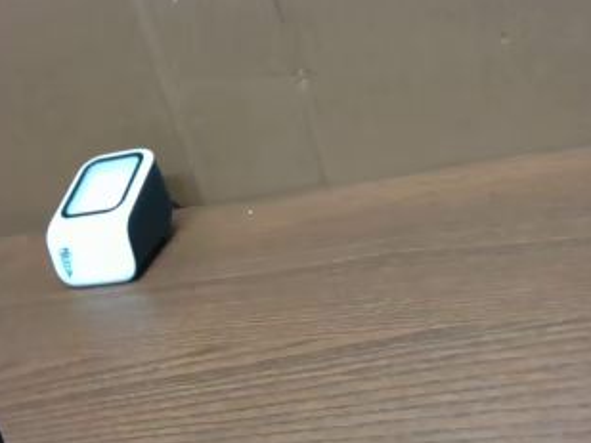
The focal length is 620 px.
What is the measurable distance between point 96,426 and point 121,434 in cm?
2.5

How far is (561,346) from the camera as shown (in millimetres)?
359

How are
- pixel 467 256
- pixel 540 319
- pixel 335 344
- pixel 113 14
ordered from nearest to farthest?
pixel 540 319 < pixel 335 344 < pixel 467 256 < pixel 113 14

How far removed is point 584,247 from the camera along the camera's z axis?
0.439 metres

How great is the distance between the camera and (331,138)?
63.9cm

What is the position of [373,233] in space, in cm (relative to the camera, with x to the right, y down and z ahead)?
(6.9, 1.1, 54.2)

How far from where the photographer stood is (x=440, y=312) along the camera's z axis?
419 millimetres

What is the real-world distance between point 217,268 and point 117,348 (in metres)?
0.117

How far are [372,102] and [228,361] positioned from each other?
30.3 cm

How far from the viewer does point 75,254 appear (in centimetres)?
58.5

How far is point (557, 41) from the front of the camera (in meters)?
0.541

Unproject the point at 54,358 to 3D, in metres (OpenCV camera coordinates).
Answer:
(-0.193, 0.110, 0.504)

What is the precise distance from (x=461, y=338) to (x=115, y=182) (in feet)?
1.234

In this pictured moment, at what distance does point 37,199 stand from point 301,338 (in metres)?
0.481

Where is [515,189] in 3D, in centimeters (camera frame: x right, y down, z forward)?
(19.5, -2.8, 54.3)

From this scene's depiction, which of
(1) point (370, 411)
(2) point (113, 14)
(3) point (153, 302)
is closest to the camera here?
(1) point (370, 411)

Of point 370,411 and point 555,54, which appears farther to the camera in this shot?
point 555,54

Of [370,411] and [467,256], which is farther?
[467,256]

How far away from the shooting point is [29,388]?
18.65 inches

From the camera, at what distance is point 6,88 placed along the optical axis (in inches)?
27.85

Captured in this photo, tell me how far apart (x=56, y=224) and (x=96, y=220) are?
0.046 metres

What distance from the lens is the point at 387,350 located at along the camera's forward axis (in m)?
0.401

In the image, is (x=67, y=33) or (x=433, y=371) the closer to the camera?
(x=433, y=371)
